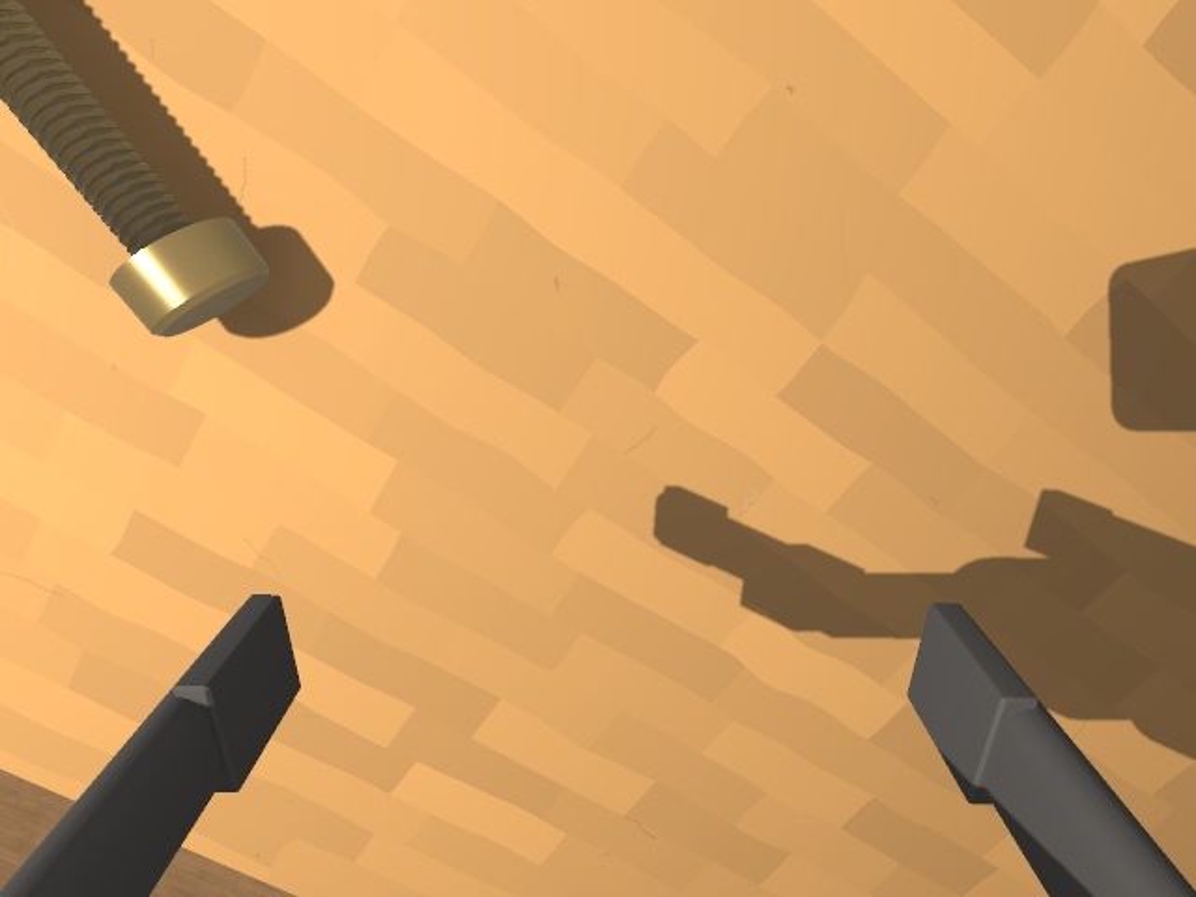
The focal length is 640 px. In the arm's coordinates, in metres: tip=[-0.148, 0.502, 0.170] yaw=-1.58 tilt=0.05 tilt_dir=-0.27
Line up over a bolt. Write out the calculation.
Bolt: at (124, 191)
Going straight down, the gripper lands at: (600, 428)
Offset right in the picture: about -0.131 m
Offset up in the picture: about 0.075 m
Picture right, in the arm's axes = (cos(yaw), sin(yaw)) = (cos(-1.58), sin(-1.58)) = (-0.009, -1.000)
Picture up, in the arm's axes = (-sin(yaw), cos(yaw)) = (1.000, -0.009)
Move = offset right * picture right + offset up * picture up = -0.131 * (-0.009, -1.000) + 0.075 * (1.000, -0.009) = (0.076, 0.130) m
Target = tip + move = (-0.148, 0.502) + (0.076, 0.130) = (-0.072, 0.632) m
Distance to move = sqrt(0.076^2 + 0.130^2) = 0.151 m
Lined up to begin with (within 0.02 m)? 0.151 >= 0.02, so no
